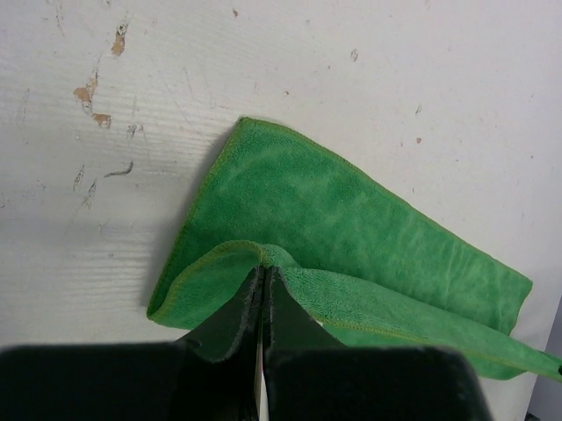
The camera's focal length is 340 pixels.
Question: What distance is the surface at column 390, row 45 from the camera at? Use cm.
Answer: That's 27.4 cm.

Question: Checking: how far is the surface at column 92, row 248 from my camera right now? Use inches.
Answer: Depth: 7.4 in.

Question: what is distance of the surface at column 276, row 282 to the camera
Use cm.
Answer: It's roughly 11.8 cm from the lens.

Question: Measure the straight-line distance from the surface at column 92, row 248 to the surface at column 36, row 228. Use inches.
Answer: roughly 1.1 in

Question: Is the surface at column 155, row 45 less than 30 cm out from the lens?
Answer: Yes

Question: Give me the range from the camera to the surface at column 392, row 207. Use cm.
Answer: The depth is 31.6 cm.

